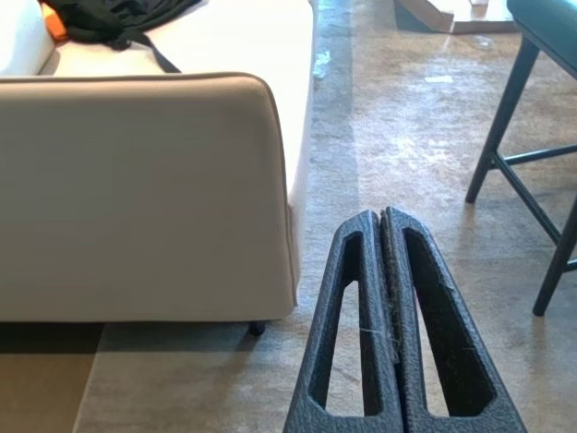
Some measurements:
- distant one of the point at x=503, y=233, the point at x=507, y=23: the point at x=507, y=23
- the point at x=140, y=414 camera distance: 4 feet
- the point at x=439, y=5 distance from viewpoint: 7 feet
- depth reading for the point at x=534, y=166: 5 feet
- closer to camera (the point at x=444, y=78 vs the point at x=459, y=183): the point at x=459, y=183
